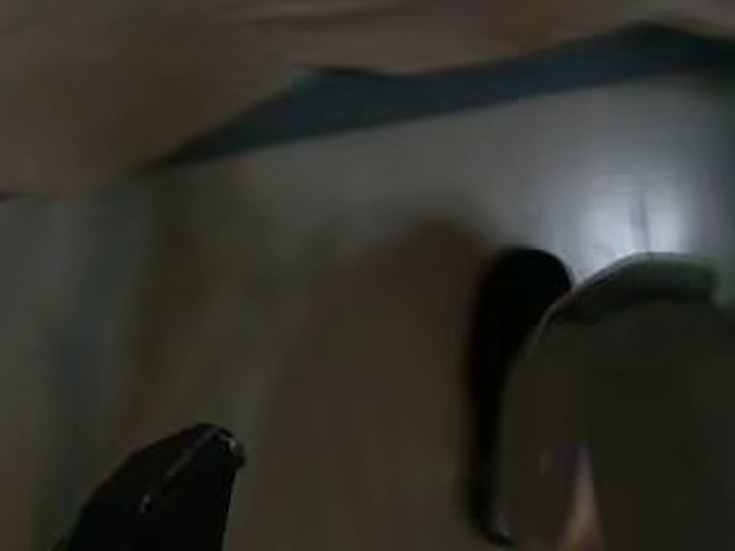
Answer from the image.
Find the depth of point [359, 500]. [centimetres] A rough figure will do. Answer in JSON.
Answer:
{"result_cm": 63}
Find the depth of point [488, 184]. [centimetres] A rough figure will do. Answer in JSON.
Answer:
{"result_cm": 61}
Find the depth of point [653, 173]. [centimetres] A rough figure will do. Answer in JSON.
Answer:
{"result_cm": 61}
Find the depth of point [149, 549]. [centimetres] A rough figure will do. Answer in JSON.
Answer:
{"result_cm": 8}
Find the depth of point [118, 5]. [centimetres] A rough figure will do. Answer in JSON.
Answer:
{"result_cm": 27}
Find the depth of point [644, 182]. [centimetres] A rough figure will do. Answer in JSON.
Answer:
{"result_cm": 61}
